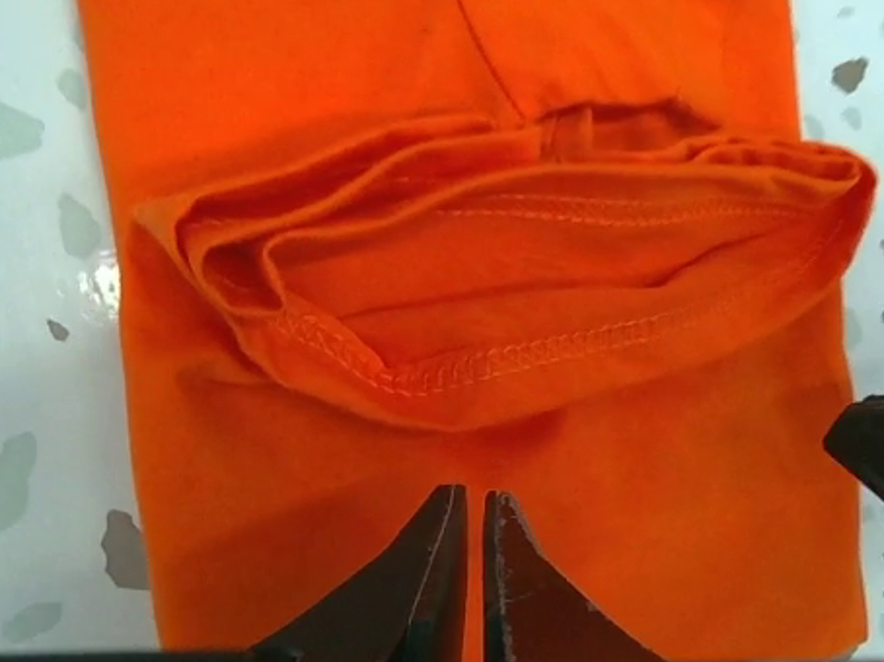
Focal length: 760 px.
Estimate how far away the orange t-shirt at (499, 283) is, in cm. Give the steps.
Actual size ≈ 18.4 cm
Edges: (123, 283), (838, 283)
Apparent size = 838 - 123 = 715 px
Distance from the camera = focal length · actual size / apparent size = 760 · 18.4 / 715 = 19.6 cm
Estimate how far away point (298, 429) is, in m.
0.167
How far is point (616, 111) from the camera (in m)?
0.206
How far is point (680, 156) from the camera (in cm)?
20.3
